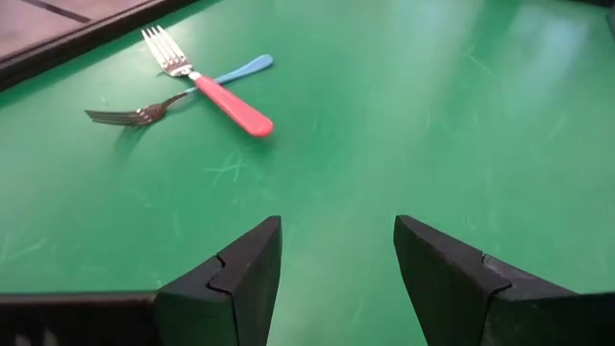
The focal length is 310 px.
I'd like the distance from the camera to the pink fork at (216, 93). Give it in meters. ~0.262 m
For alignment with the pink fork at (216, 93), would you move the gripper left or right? Left
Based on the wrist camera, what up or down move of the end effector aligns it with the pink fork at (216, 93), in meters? Up by 0.031 m
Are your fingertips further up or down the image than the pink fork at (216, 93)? Down
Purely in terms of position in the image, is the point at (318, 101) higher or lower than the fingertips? Higher
